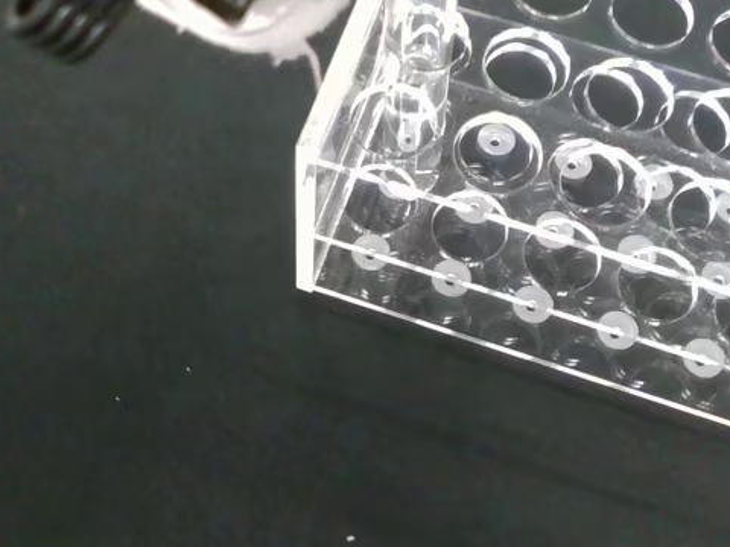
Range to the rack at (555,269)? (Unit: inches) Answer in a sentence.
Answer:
The estimated depth of the rack at (555,269) from the camera is 11.3 in.
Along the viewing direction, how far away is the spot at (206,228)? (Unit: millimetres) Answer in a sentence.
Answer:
From the lens, the spot at (206,228) is about 285 mm away.
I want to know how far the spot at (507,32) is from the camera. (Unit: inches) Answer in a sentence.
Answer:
Relative to the camera, the spot at (507,32) sits at a depth of 12.5 in.
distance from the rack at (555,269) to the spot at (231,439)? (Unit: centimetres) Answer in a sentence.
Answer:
The direct distance between the rack at (555,269) and the spot at (231,439) works out to 11.1 cm.
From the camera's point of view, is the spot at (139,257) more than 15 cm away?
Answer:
yes
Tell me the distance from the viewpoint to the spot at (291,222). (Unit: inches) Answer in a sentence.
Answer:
Measured from the camera, the spot at (291,222) is 11.4 in away.
